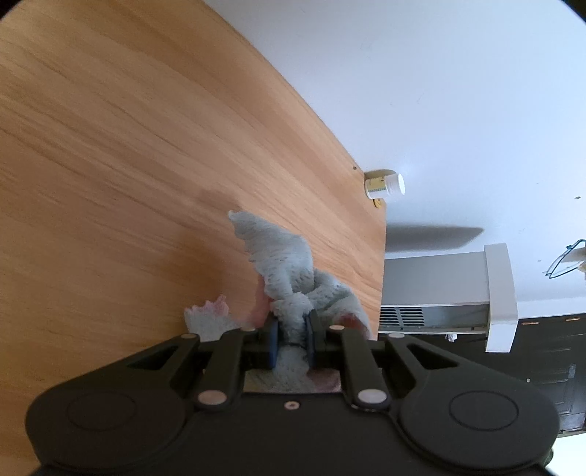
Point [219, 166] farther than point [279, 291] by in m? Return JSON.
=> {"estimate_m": 0.098}
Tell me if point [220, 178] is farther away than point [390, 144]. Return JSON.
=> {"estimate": false}
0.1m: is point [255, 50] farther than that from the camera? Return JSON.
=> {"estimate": true}
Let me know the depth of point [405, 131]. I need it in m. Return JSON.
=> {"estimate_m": 0.371}
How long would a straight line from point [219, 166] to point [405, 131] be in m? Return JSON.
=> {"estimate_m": 0.299}
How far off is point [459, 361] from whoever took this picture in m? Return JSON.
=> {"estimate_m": 0.071}
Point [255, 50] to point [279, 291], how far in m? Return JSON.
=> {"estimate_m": 0.303}
